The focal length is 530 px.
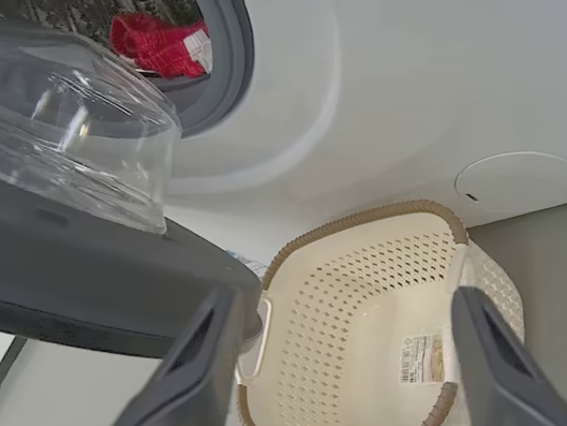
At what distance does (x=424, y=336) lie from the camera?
57.9 centimetres

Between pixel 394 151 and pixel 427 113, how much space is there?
61 mm

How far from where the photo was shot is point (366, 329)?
0.658 meters

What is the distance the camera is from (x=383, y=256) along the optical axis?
582 mm

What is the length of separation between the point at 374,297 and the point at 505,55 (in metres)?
0.380

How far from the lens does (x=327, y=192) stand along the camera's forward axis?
54.5cm

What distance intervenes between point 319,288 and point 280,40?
33.5cm

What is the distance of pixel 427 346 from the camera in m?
0.571

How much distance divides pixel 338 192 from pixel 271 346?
0.200 meters

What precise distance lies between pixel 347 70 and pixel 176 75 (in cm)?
24.1

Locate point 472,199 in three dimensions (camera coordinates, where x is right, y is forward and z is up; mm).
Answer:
(183, 504, 14)

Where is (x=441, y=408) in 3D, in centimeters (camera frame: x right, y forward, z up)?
(11.3, 36.3, -14.1)

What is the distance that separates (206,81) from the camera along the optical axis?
0.524 metres

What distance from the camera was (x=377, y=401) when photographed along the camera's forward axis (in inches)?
23.33

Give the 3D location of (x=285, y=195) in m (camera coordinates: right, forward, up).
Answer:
(0.002, 0.566, 0.017)

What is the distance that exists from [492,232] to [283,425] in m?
0.315

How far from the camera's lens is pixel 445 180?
481 millimetres

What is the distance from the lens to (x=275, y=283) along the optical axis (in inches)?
24.35
